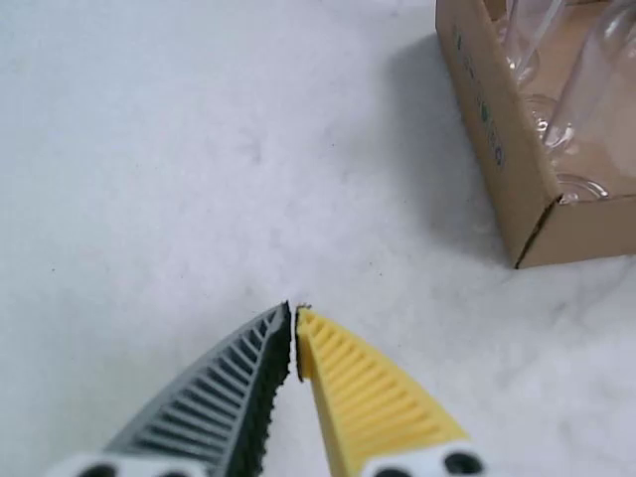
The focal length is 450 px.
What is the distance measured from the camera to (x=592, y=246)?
177 mm

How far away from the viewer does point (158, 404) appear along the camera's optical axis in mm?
93

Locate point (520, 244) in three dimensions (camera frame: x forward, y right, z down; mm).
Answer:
(180, 80, 2)

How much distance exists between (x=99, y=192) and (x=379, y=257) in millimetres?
166

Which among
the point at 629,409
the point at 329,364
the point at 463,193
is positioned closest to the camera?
the point at 329,364

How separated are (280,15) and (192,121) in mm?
102

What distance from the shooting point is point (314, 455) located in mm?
174

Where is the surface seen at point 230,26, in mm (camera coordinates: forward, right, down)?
(312, -62, -148)

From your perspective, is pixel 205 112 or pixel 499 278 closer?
pixel 499 278

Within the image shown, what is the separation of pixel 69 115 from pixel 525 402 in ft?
1.01

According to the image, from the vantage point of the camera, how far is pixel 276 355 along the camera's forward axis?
0.395ft

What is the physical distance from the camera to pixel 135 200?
251mm

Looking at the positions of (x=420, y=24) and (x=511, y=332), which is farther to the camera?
(x=420, y=24)

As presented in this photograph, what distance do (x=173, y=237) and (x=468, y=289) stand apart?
0.484 ft

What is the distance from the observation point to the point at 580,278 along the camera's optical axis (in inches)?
7.13

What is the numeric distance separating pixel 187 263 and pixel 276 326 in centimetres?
11.2

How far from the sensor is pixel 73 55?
1.074 ft

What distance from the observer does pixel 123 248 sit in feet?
0.77

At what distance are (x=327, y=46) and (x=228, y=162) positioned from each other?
10.2cm

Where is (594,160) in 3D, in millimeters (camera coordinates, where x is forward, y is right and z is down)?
(199, 121, -35)

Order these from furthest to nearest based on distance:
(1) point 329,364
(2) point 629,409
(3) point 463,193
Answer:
1. (3) point 463,193
2. (2) point 629,409
3. (1) point 329,364

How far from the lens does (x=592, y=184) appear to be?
19.6 centimetres

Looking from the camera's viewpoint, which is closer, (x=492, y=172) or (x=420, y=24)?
(x=492, y=172)
